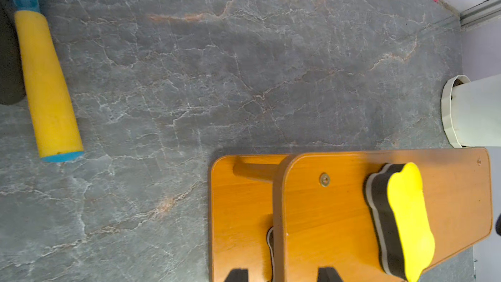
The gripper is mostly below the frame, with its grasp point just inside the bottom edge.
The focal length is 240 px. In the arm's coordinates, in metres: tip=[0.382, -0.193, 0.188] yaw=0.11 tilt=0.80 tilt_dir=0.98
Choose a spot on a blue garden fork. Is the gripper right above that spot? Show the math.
Blue garden fork: pixel (45, 81)
Where the gripper would land: (183, 217)
Offset right in the image ≈ -0.103 m
Offset up in the image ≈ 0.101 m
Image right, in the arm's axes = (cos(yaw), sin(yaw)) = (cos(0.11), sin(0.11)) = (0.994, 0.110)
Image up, in the arm's axes = (-sin(yaw), cos(yaw)) = (-0.110, 0.994)
Move = offset right × image right + offset up × image up = -0.103 × (0.994, 0.110) + 0.101 × (-0.110, 0.994) = (-0.113, 0.089) m
Goal = tip + move = (0.382, -0.193) + (-0.113, 0.089) = (0.269, -0.104) m
Length of the move = √((-0.113)² + 0.089²) = 0.144 m
Lined up (within 0.02 m)? 0.144 ≥ 0.02, so no
